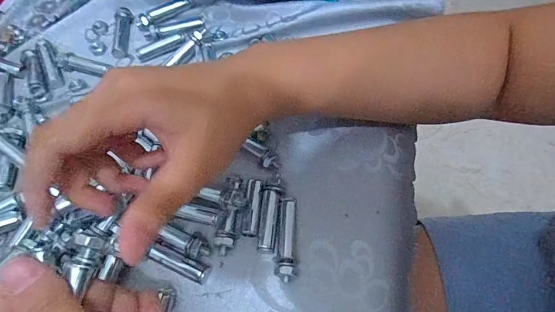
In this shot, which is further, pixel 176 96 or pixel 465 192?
pixel 465 192

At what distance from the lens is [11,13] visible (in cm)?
36.6

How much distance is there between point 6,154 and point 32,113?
4.2 centimetres

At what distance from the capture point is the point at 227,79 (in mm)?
190

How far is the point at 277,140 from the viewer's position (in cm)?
27.8

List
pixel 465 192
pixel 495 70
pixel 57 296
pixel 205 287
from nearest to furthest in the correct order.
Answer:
pixel 57 296 < pixel 205 287 < pixel 495 70 < pixel 465 192

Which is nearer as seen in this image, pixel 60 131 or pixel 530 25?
pixel 60 131

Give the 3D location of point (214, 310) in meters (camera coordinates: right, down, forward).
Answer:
(-0.039, 0.097, 0.228)

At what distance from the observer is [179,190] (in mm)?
170

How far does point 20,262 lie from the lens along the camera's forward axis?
0.147m

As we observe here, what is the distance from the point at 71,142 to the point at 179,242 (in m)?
0.107

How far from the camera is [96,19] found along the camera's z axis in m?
0.351

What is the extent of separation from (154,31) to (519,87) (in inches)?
11.89

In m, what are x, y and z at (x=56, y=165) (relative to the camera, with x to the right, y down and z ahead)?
(-0.095, 0.004, 0.157)

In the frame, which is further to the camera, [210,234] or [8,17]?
[8,17]

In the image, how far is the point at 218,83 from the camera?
0.611 ft

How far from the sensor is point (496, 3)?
0.559 m

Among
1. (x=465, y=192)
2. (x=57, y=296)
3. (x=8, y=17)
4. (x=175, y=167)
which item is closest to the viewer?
(x=57, y=296)

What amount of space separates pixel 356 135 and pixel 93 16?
27.8cm

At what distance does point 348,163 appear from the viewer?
0.265m

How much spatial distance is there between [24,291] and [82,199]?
0.052 metres

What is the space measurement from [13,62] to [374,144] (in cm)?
32.5

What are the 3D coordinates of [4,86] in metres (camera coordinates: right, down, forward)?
(-0.240, -0.061, 0.319)
